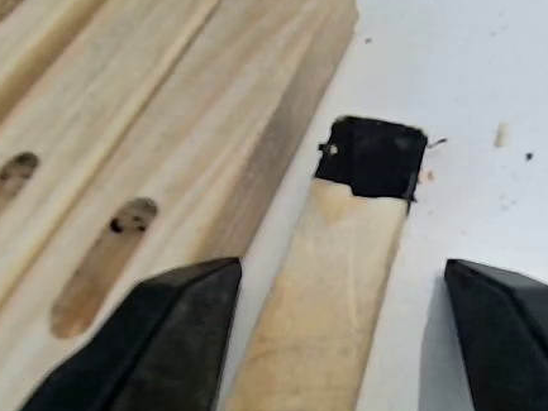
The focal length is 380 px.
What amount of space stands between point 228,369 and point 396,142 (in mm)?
76

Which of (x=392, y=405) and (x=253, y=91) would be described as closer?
(x=392, y=405)

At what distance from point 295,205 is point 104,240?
0.174 feet

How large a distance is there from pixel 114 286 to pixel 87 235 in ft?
0.06

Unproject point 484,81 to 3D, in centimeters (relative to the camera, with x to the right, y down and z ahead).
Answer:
(7.0, -4.2, 12.7)

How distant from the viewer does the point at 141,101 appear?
125mm

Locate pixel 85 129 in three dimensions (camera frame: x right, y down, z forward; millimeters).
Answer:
(-53, -21, 122)

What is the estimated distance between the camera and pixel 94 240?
104mm

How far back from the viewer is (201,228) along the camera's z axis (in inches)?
3.94

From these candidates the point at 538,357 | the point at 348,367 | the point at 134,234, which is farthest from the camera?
the point at 134,234

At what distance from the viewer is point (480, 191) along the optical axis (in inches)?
4.21

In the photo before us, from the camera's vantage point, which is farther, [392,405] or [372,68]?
[372,68]

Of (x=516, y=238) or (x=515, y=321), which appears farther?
(x=516, y=238)

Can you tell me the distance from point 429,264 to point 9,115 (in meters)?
0.13

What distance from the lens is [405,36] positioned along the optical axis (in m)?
0.14

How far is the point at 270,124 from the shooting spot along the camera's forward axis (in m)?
0.11

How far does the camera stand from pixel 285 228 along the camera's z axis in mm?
118

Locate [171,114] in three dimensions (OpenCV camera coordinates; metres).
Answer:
(-0.029, -0.026, 0.121)

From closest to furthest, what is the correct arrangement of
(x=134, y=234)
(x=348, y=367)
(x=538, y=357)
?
(x=538, y=357) → (x=348, y=367) → (x=134, y=234)

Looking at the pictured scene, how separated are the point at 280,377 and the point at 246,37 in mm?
104

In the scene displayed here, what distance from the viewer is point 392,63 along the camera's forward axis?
140mm

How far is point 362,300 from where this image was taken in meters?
0.09
